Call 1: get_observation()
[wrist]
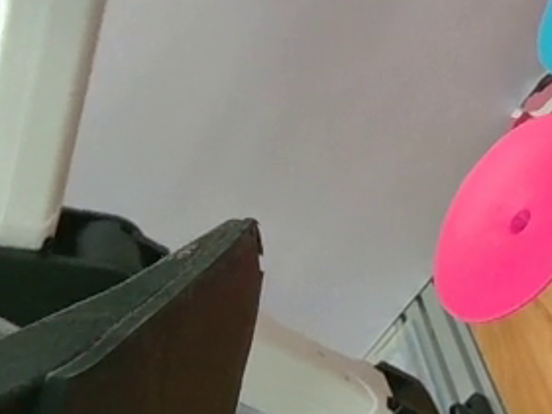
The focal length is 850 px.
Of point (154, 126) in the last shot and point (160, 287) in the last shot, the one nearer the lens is point (160, 287) in the last shot.
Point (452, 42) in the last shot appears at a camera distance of 85.8 centimetres.
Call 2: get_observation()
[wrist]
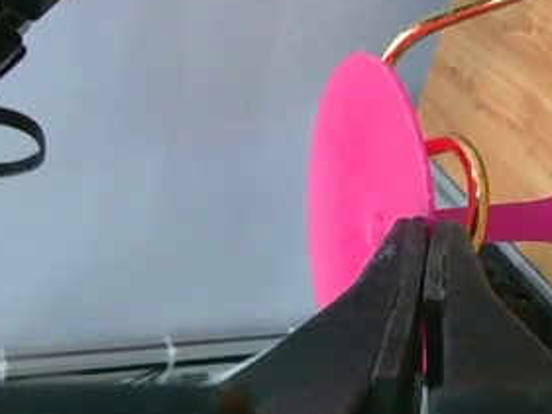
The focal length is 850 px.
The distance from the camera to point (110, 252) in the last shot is 88.2 centimetres.
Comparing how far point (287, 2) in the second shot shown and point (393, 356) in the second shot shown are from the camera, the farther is point (287, 2) in the second shot shown.
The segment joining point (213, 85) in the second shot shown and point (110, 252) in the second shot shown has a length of 19.6 centimetres.
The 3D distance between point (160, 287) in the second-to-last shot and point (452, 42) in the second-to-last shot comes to 79.1 centimetres.
